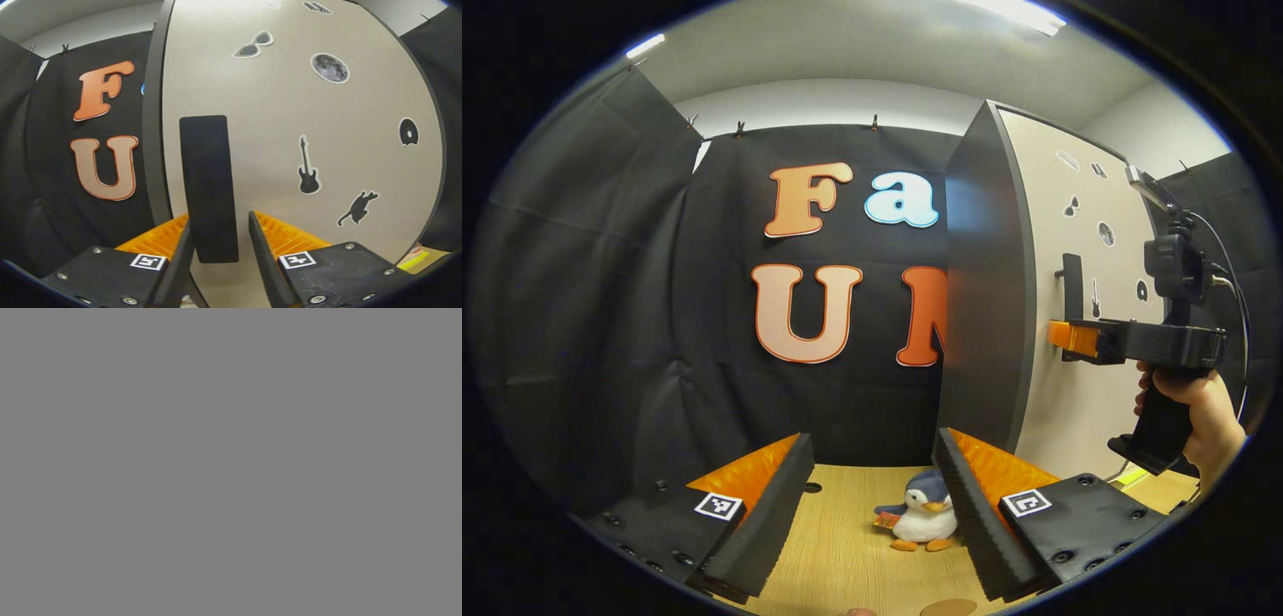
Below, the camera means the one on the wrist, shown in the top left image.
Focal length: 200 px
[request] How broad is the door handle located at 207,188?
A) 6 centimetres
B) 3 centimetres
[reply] B
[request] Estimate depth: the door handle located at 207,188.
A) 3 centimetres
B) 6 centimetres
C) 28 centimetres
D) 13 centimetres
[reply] D
